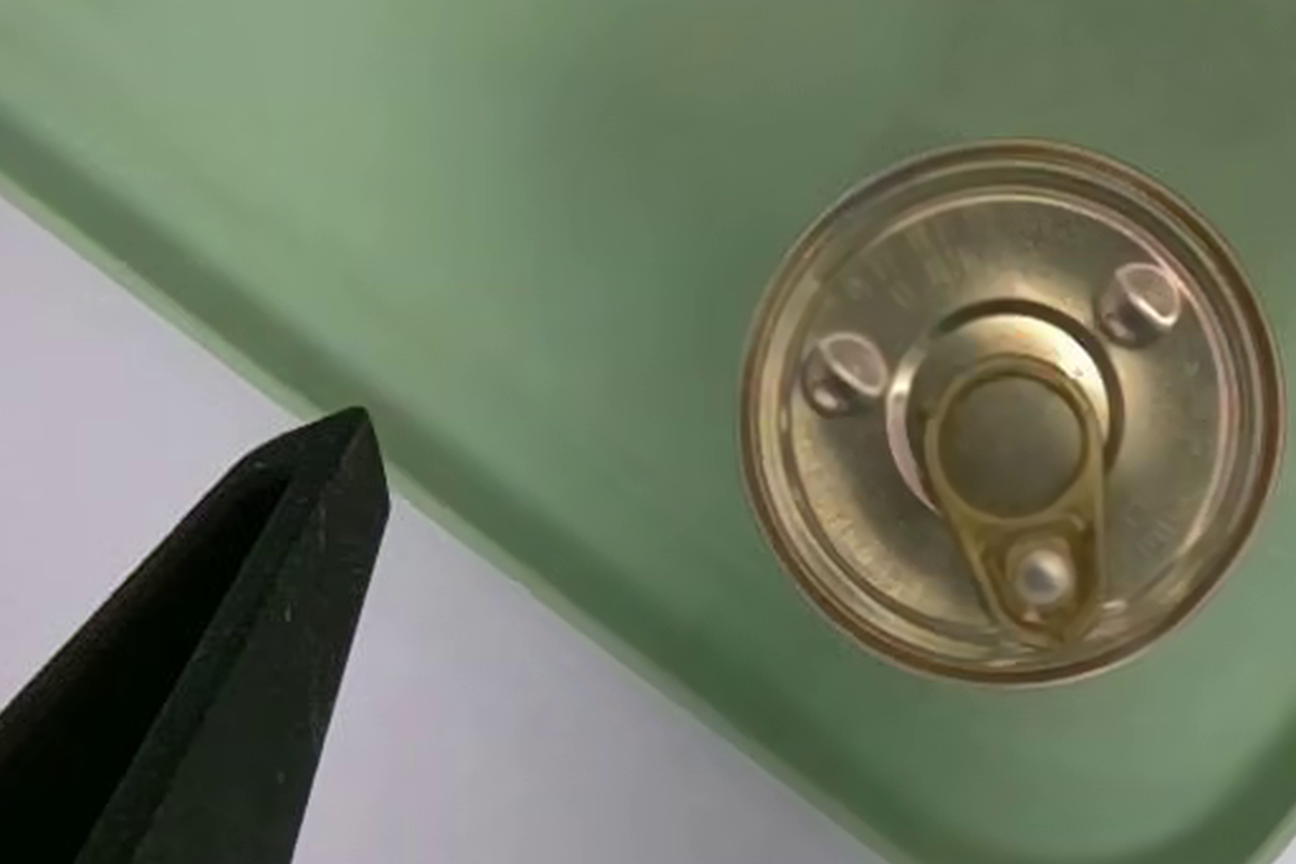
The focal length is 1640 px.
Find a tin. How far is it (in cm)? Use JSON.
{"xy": [1016, 365], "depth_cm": 19.8}
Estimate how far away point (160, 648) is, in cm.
9.3
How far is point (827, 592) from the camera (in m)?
0.202
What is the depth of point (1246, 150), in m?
0.228
